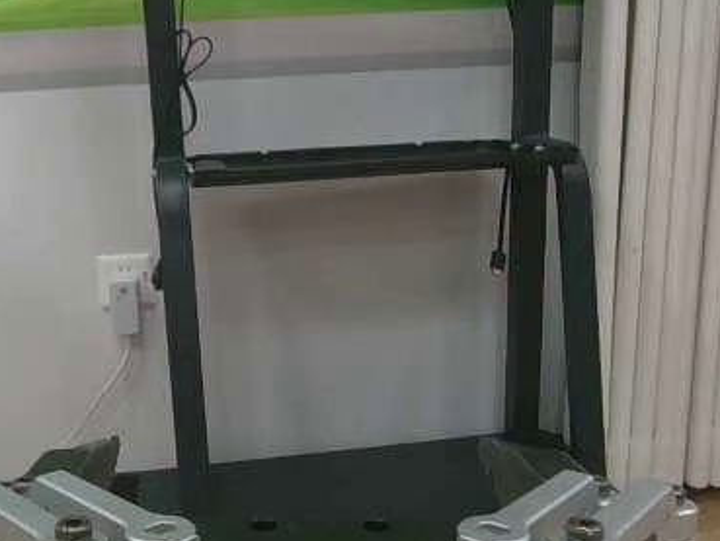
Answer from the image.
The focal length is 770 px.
lens-to-spot at pixel (381,49) distance (centimetres) = 116
the spot at pixel (22,139) depth (from camera) (centimetres) = 108
lens-to-spot at pixel (605,79) distance (centimetres) = 111
camera depth of the spot at pixel (391,446) (centimetres) = 127
